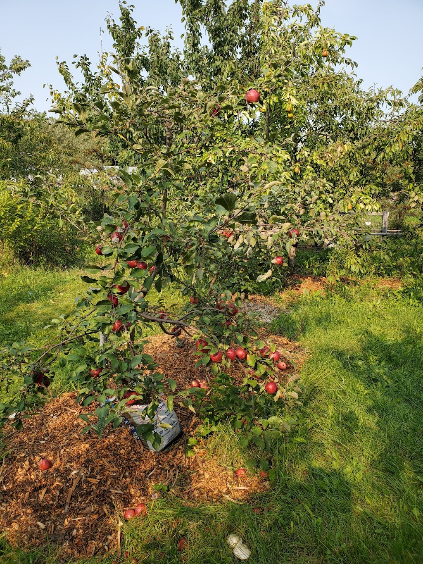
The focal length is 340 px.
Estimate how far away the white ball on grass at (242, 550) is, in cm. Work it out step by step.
Endpoints: (232, 551), (250, 551)
True size ≈ 8.8 cm
Apparent size = 250 − 232 = 18 px
Distance from the camera = focal length × true size / apparent size = 340 × 8.8 / 18 = 166.2 cm
